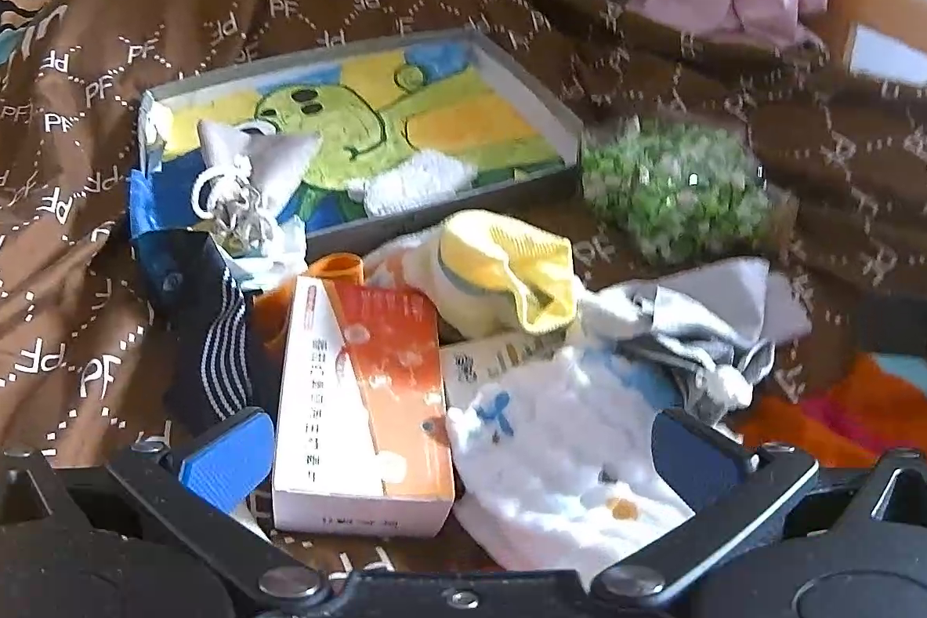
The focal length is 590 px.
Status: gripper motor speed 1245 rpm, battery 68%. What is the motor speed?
The gripper motor speed is 1245 rpm.

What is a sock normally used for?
A sock is worn on the foot to keep it warm and comfortable.

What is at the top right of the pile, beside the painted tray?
It is a clear bag full of small green and whitish pieces.

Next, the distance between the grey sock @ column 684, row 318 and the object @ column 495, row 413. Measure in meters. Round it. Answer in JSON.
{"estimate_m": 0.10}

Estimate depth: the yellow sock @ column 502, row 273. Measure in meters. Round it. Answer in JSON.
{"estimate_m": 0.28}

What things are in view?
Painted tray, bag of green pieces, orange-and-white box, socks, cloths, patterned brown bedding, gripper

